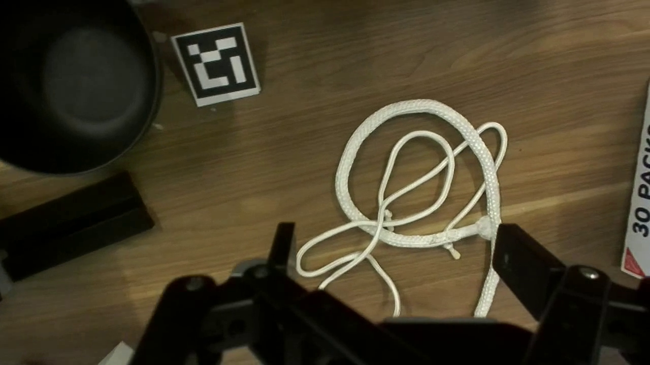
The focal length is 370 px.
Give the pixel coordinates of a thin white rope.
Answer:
(423,133)

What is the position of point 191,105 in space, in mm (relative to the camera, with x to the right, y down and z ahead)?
(-138, -81, 380)

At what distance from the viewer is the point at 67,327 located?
42.9 cm

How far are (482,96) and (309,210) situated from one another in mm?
227

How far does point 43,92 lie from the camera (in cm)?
35.9

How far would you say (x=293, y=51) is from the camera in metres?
0.377

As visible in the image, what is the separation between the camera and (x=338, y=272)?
1.412 feet

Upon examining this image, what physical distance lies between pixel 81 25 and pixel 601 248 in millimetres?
625

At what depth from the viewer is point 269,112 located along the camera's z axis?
0.388 meters

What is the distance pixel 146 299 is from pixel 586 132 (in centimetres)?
53.8

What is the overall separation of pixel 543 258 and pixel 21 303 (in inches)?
20.40

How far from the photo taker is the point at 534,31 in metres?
0.394

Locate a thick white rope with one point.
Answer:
(349, 157)

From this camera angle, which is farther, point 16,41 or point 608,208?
point 608,208

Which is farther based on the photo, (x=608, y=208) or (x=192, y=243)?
(x=608, y=208)

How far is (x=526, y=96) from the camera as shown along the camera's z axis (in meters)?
0.409

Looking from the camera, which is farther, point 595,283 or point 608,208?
point 608,208

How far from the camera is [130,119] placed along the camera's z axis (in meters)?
0.370

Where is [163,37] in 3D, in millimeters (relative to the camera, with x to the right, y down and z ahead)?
(-158, -143, 362)
